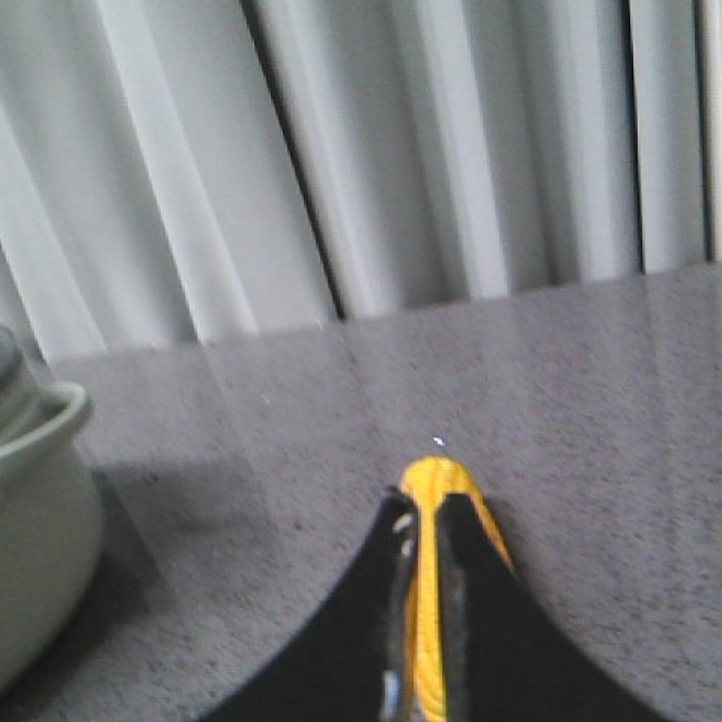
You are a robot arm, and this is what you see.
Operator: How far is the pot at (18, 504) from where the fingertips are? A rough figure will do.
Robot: 29 cm
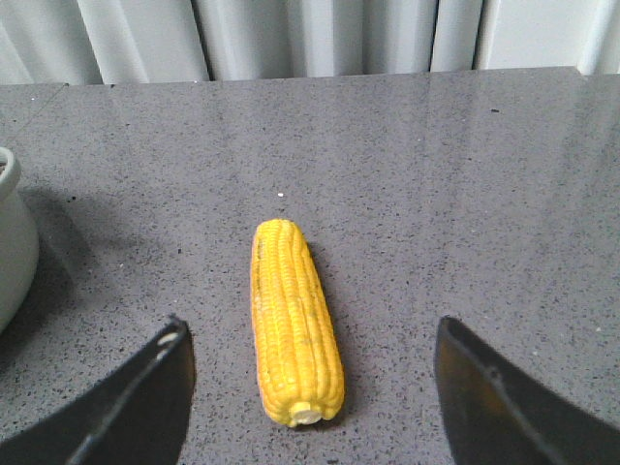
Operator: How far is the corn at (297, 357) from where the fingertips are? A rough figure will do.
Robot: 16 cm
